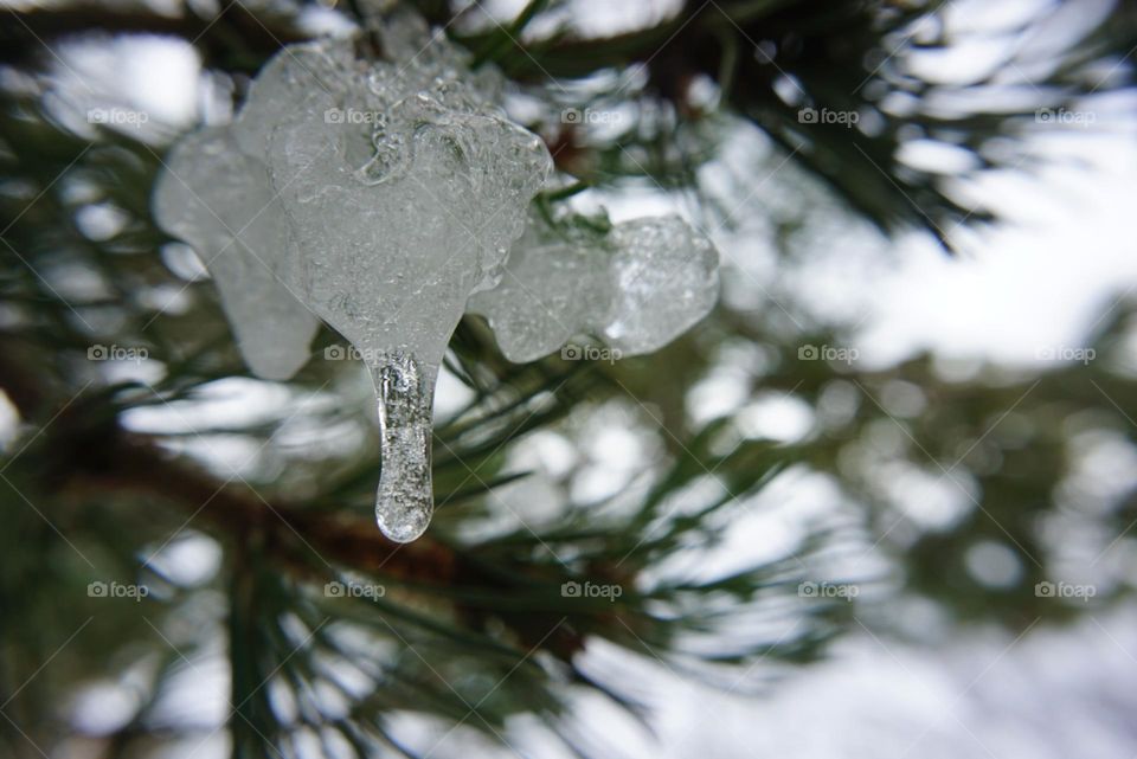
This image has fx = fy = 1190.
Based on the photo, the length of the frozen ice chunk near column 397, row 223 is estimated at 6 centimetres.
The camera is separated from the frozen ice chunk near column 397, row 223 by 15 centimetres.
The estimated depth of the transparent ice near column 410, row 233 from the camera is 15 centimetres.
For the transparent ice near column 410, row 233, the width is 7 centimetres.
